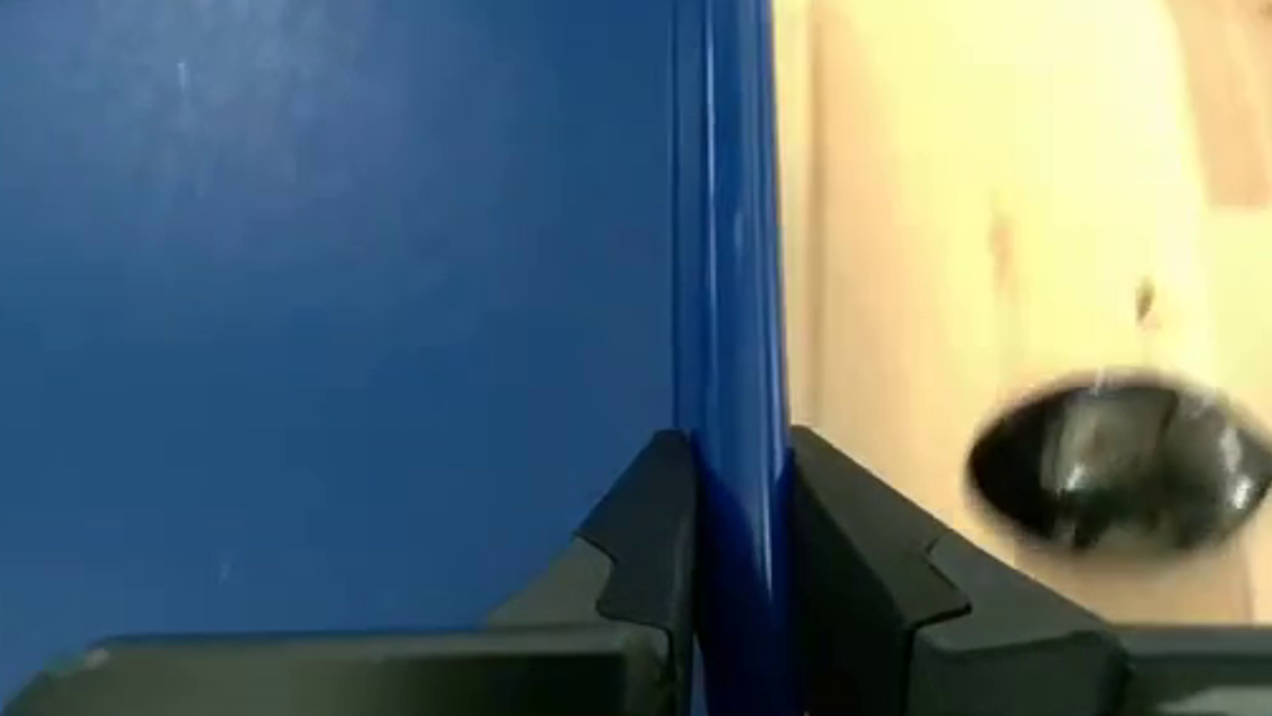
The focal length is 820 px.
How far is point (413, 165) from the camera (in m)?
0.136
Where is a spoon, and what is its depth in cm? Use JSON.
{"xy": [1119, 466], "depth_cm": 17.3}
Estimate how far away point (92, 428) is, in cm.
14.4
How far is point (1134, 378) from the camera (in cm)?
17.9
